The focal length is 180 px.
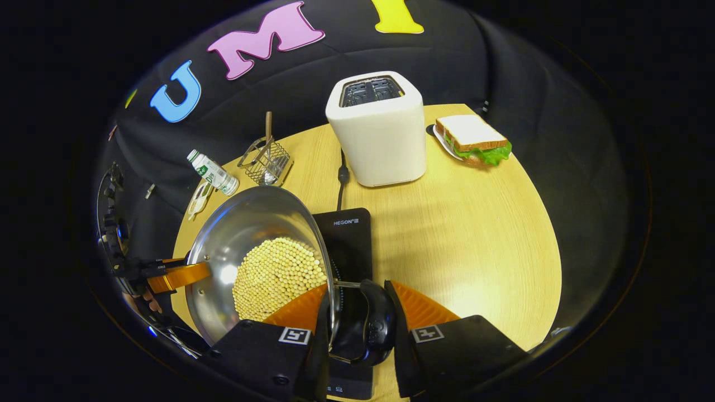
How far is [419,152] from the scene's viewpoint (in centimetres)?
22.2

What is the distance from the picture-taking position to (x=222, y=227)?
0.206 meters

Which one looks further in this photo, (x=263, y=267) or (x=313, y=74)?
(x=313, y=74)

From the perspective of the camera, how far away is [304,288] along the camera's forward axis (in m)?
0.170

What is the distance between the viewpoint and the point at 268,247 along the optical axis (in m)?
0.221

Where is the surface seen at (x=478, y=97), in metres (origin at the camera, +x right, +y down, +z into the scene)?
(0.493, -0.505, 0.487)

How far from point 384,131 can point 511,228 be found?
229 millimetres

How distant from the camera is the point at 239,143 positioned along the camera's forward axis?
61.4 centimetres

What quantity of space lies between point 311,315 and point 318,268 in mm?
94

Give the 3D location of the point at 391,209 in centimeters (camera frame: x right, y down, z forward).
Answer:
(4.7, 0.6, 26.4)

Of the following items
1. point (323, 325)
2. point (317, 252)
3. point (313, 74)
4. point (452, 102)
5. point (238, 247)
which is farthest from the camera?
point (452, 102)

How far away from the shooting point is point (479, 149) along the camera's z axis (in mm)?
225

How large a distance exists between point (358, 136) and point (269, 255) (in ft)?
0.683

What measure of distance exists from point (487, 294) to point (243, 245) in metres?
0.346

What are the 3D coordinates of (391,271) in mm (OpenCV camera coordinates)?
(41, 96, 212)

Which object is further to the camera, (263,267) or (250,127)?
(250,127)

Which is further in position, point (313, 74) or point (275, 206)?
point (313, 74)

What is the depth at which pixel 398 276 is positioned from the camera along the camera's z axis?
20.7 centimetres

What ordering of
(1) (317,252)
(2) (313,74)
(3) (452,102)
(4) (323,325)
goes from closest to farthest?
(4) (323,325) → (1) (317,252) → (2) (313,74) → (3) (452,102)

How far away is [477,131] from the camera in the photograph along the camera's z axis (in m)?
0.236

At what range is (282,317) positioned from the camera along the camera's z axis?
0.075 meters

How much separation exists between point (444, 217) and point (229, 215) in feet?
0.993

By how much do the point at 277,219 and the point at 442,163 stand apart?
0.277 m
